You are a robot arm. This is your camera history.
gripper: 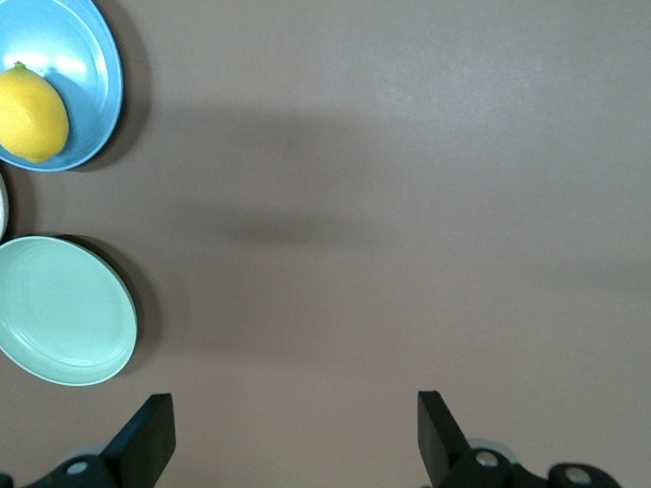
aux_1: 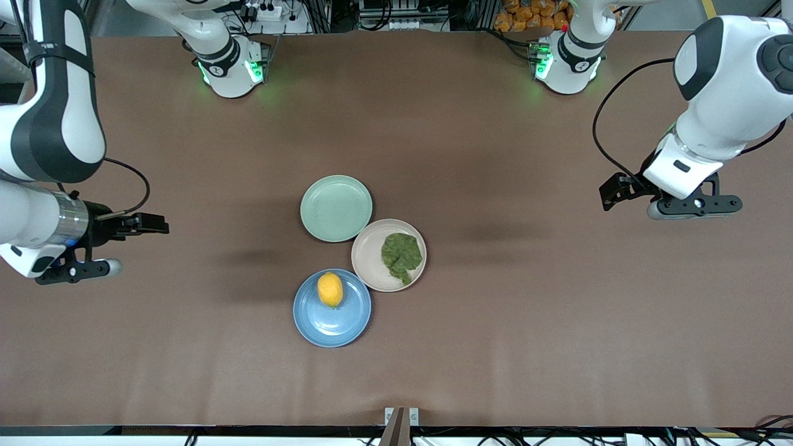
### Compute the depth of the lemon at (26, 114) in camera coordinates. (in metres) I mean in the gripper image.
0.381

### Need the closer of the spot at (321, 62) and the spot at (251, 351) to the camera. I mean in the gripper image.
spot at (321, 62)

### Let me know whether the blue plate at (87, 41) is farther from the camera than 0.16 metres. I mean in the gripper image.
Yes.

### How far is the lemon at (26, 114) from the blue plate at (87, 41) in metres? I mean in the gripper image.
0.094

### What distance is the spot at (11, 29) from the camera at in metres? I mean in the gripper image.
0.412

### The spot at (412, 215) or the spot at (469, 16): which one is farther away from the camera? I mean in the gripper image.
spot at (412, 215)

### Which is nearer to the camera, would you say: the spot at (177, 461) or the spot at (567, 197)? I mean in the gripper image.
spot at (567, 197)

